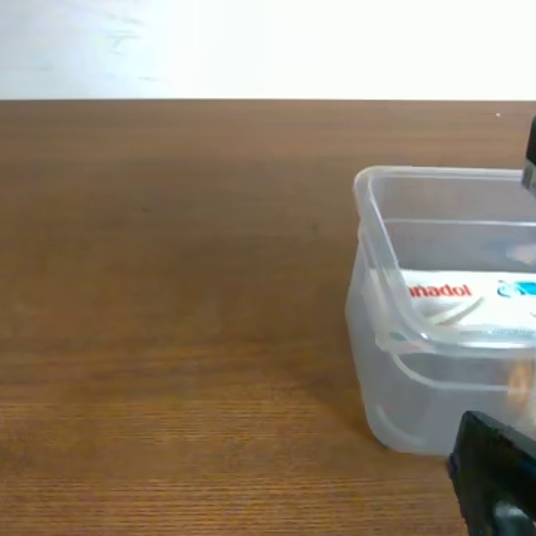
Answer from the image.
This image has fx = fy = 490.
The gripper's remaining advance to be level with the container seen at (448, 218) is 219 mm.
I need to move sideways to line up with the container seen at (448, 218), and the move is 143 mm to the right.
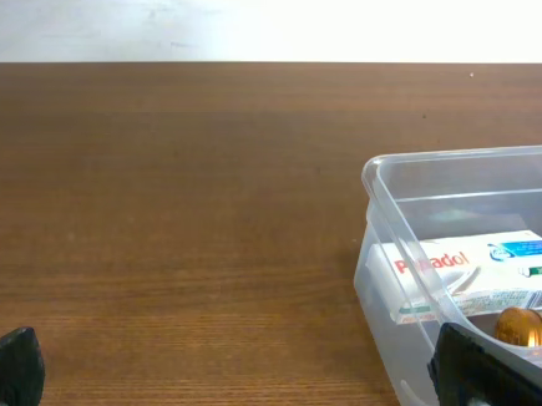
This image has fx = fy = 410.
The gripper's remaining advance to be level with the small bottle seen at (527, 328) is 99 mm.
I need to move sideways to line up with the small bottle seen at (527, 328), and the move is 159 mm to the right.
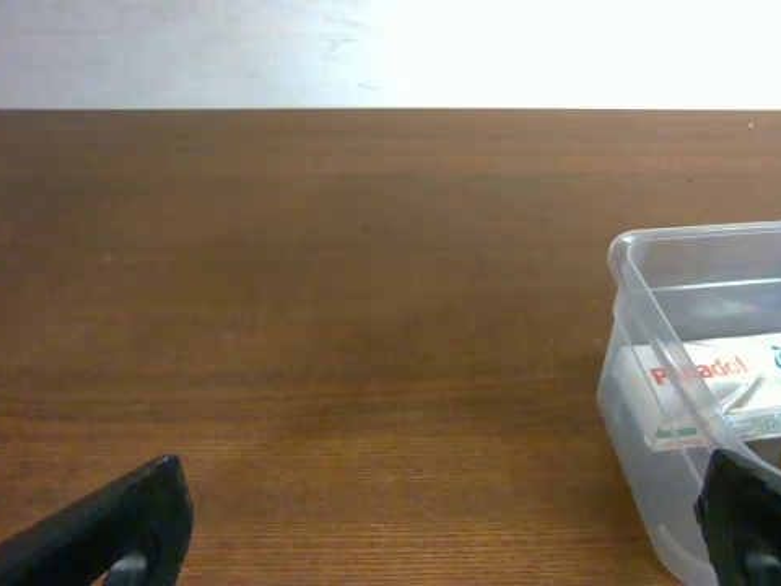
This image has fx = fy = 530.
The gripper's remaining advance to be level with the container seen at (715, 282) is 166 mm.
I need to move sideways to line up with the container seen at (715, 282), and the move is 131 mm to the right.
